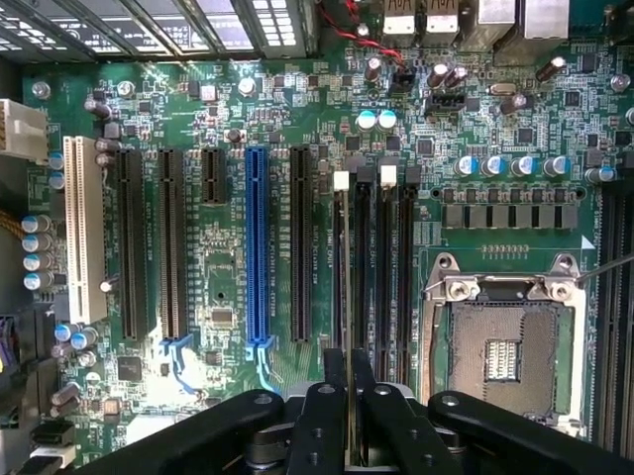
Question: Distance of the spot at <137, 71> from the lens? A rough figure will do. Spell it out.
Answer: Seven inches.

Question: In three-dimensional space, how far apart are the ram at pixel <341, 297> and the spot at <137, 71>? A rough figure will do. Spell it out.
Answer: Six inches.

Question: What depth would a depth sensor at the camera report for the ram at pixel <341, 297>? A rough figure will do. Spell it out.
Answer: Seven inches.

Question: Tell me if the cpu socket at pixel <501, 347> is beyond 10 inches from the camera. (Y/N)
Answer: N.

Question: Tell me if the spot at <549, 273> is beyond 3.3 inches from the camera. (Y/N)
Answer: Y.

